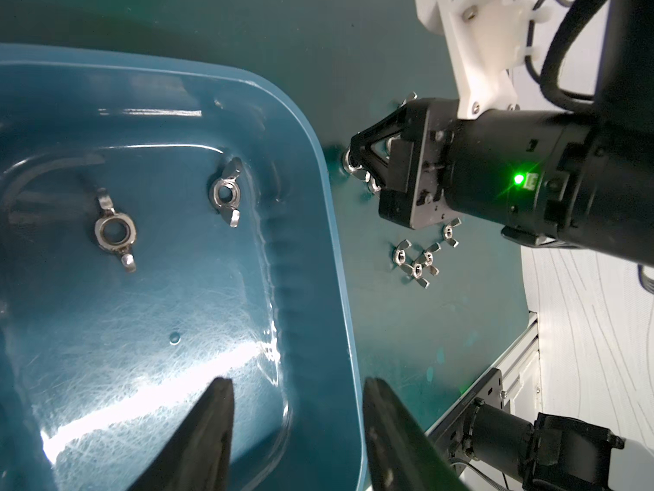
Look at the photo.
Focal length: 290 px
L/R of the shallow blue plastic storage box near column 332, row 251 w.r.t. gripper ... Right.
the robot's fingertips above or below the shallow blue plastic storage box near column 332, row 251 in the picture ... Below.
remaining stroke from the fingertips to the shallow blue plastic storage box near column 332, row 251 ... 8.3 cm.
